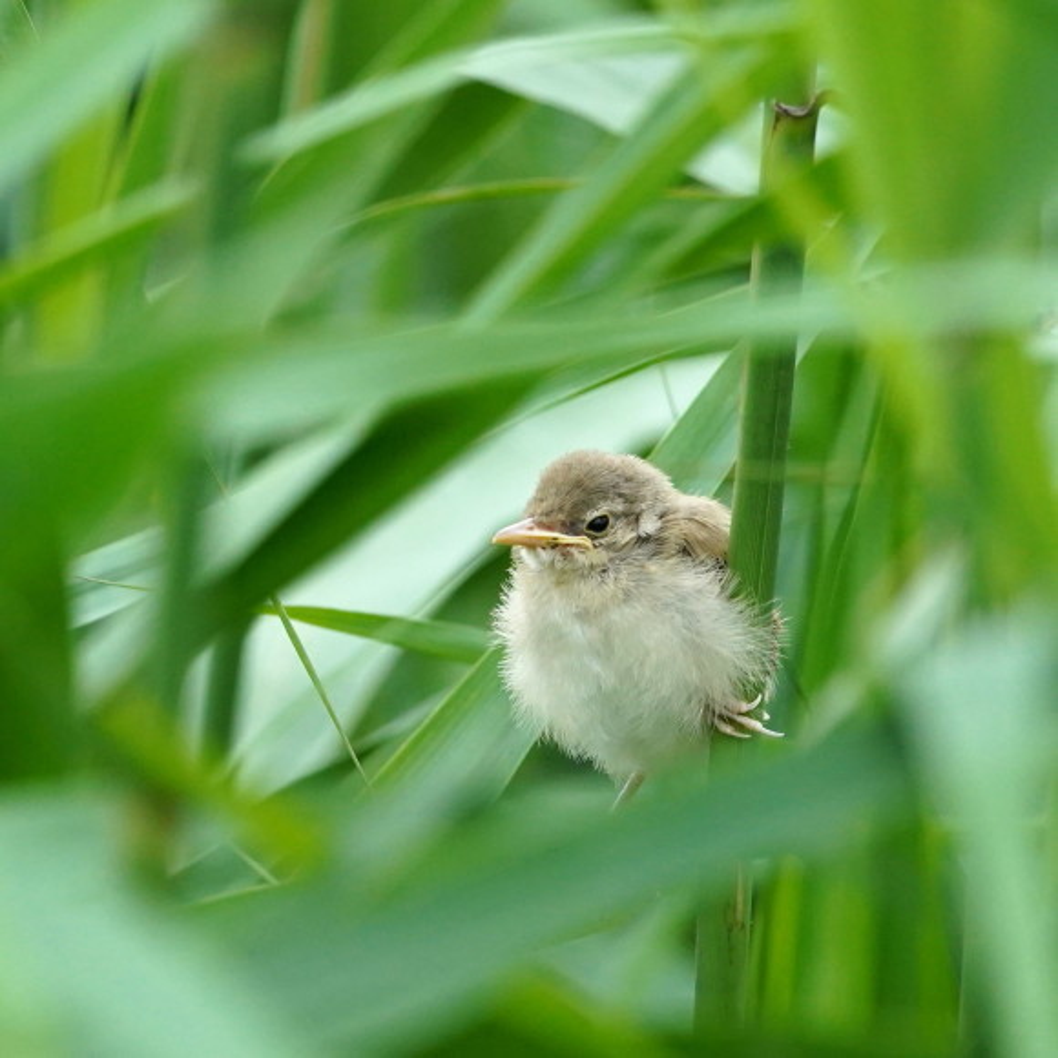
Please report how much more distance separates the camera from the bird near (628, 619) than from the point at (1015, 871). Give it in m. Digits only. 0.221
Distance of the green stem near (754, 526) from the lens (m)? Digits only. 0.380
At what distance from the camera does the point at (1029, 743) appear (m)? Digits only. 0.274
